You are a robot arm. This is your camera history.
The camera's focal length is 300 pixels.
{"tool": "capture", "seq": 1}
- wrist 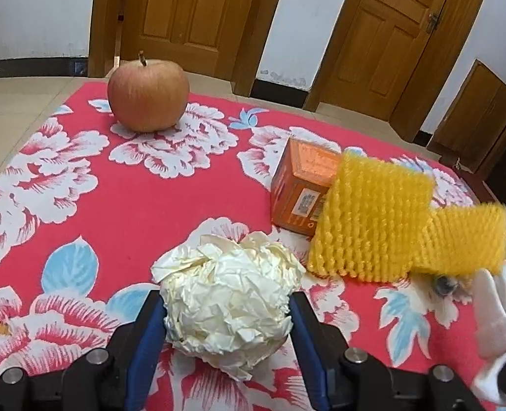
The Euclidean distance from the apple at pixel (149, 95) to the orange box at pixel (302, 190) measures 13.5 centimetres.
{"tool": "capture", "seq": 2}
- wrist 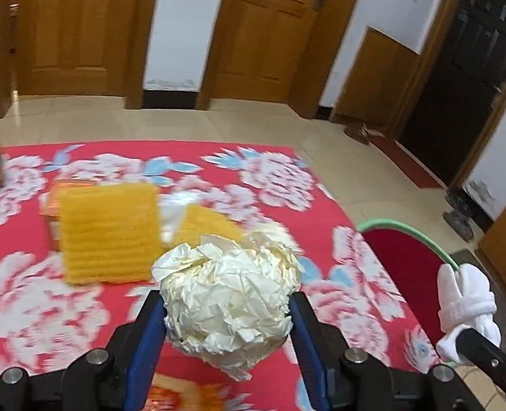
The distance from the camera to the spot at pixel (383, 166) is 208.7 centimetres.
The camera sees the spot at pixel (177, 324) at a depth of 9.6 centimetres.
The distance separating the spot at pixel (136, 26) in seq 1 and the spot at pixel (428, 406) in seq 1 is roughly 212.4 centimetres.
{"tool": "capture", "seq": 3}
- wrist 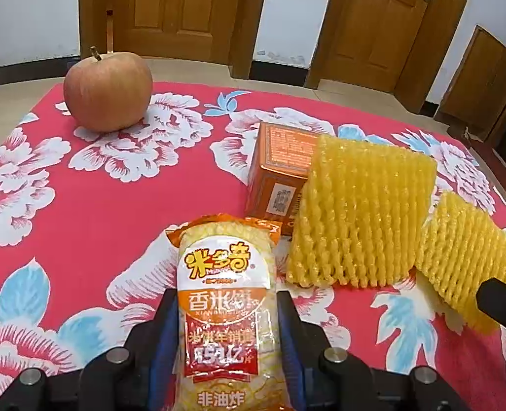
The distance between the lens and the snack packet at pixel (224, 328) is 9.8 centimetres.
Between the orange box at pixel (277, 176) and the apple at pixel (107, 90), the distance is 13.3 centimetres.
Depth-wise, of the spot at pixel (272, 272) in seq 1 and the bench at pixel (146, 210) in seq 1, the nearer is the spot at pixel (272, 272) in seq 1.
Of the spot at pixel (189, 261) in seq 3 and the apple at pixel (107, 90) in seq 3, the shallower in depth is the spot at pixel (189, 261) in seq 3.
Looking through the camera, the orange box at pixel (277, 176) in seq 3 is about 15.1 centimetres away.
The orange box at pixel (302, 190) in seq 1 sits 18.6 centimetres from the camera.
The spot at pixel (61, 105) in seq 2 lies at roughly 152.7 centimetres from the camera.
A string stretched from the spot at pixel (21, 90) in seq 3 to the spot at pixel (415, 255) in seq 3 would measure 193.8 centimetres.
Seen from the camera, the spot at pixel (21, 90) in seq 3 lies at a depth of 128.2 centimetres.
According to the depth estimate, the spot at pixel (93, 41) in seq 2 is 148.8 centimetres from the camera.
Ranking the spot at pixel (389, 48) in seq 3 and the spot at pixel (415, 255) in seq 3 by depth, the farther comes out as the spot at pixel (389, 48) in seq 3.
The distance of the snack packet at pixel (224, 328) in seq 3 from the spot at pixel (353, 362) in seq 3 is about 4.6 centimetres.
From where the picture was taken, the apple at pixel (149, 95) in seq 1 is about 21.3 centimetres away.
